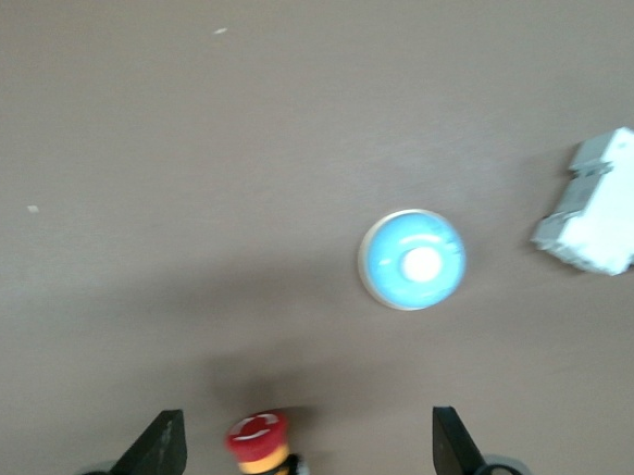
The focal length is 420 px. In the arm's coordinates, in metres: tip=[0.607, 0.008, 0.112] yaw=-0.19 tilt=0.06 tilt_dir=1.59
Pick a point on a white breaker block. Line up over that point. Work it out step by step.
White breaker block: pixel (618, 204)
Going straight down, the gripper lands at: (320, 341)
Gap right in the picture ≈ 0.175 m
Gap up in the picture ≈ 0.087 m
Picture right, in the arm's axes = (cos(yaw), sin(yaw)) = (cos(-0.19), sin(-0.19)) = (0.982, -0.189)
Picture up, in the arm's axes = (-sin(yaw), cos(yaw)) = (0.189, 0.982)
Move = gap right × picture right + gap up × picture up = 0.175 × (0.982, -0.189) + 0.087 × (0.189, 0.982) = (0.188, 0.052) m
Target = tip + move = (0.607, 0.008) + (0.188, 0.052) = (0.795, 0.060) m
Distance to move = √(0.188² + 0.052²) = 0.195 m
Lined up before moving (within 0.02 m)? 0.195 ≥ 0.02, so no
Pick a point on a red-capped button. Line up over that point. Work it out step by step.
Red-capped button: pixel (266, 458)
Going straight down, the gripper lands at: (320, 341)
Gap right in the picture ≈ -0.032 m
Gap up in the picture ≈ -0.065 m
Picture right, in the arm's axes = (cos(yaw), sin(yaw)) = (cos(-0.19), sin(-0.19)) = (0.982, -0.189)
Picture up, in the arm's axes = (-sin(yaw), cos(yaw)) = (0.189, 0.982)
Move = gap right × picture right + gap up × picture up = -0.032 × (0.982, -0.189) + (-0.065) × (0.189, 0.982) = (-0.044, -0.058) m
Target = tip + move = (0.607, 0.008) + (-0.044, -0.058) = (0.563, -0.050) m
Distance to move = √((-0.044)² + (-0.058)²) = 0.073 m
Lined up before moving (within 0.02 m)? 0.073 ≥ 0.02, so no
